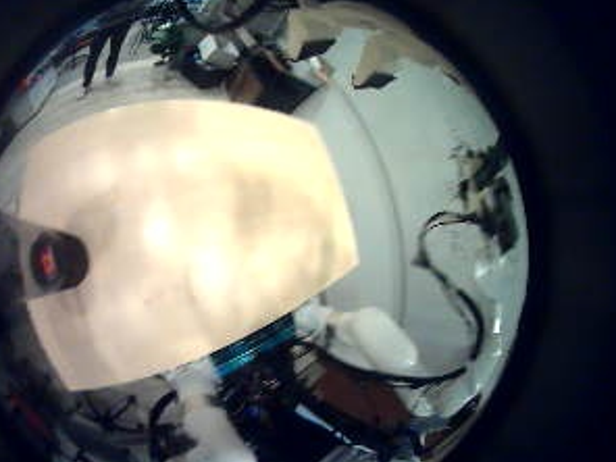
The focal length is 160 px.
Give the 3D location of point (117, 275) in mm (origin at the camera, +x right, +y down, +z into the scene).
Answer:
(-360, 76, 139)

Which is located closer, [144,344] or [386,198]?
[144,344]

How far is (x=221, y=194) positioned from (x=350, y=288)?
4.365ft

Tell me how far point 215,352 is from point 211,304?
171mm

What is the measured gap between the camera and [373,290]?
1.25 metres

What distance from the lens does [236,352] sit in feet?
1.12

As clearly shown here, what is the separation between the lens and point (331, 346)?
38.8 cm

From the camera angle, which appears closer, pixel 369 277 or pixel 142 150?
pixel 142 150

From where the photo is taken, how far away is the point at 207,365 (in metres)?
0.25

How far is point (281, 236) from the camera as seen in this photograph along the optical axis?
1.579 ft

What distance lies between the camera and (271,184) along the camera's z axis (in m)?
0.49

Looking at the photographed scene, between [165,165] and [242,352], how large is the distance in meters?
0.58

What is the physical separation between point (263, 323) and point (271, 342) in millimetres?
135

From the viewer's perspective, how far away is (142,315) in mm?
161

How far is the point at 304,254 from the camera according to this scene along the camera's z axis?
54.5cm

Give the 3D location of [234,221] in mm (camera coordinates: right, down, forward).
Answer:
(-185, -29, 369)

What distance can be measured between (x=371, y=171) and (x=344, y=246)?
26.70 inches

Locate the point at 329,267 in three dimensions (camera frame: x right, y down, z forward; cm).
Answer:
(9.3, 14.5, 64.6)

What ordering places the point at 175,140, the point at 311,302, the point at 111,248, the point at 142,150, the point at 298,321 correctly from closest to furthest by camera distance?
the point at 111,248
the point at 142,150
the point at 175,140
the point at 298,321
the point at 311,302

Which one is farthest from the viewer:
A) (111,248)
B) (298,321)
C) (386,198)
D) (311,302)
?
(386,198)

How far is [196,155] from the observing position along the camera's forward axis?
12.63 inches

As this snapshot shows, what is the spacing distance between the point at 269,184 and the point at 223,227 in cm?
21.5

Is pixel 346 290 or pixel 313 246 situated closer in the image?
pixel 313 246
